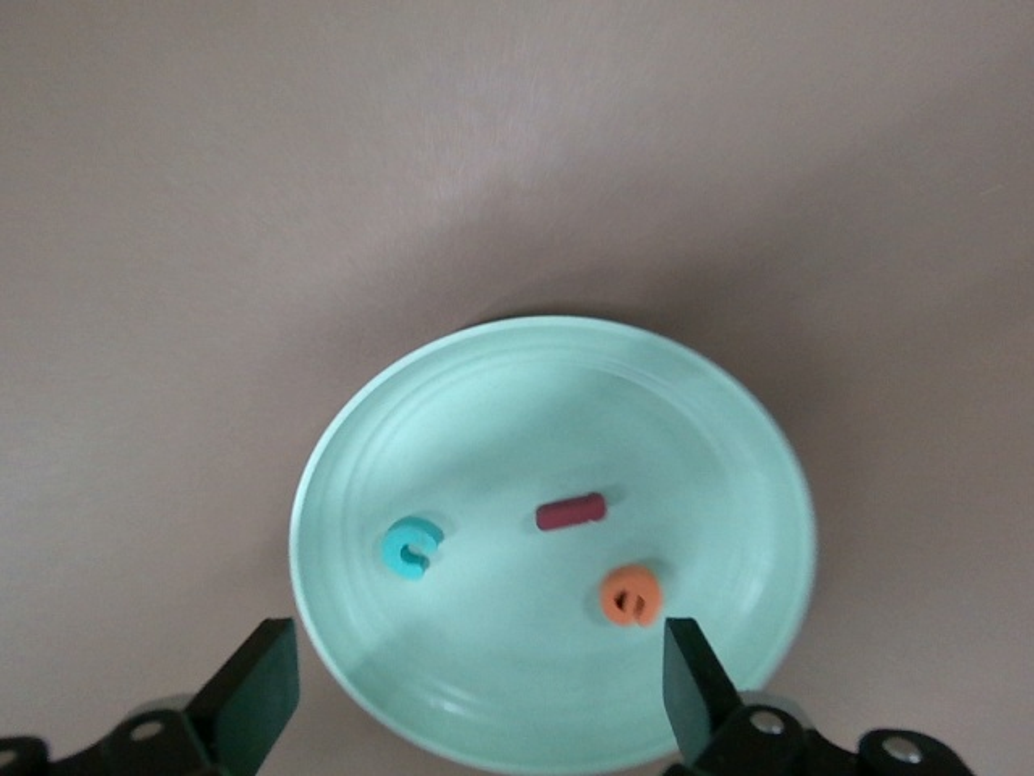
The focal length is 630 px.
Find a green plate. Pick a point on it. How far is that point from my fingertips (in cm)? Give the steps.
Where the fingertips would meet: pixel (482, 632), depth ≈ 16.4 cm
Green plate: pixel (485, 406), depth ≈ 23.7 cm
Ahead = object depth − fingertip depth = 23.7 − 16.4 = 7.3 cm
Right of the fingertips ≈ -0.3 cm
Down from the fingertips ≈ -5.8 cm
Total distance = √(ahead² + right² + down²) = √(7.3² + (-0.3)² + (-5.8)²) = 9.3 cm
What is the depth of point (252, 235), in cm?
22.7
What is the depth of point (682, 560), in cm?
25.6
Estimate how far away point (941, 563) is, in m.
0.264
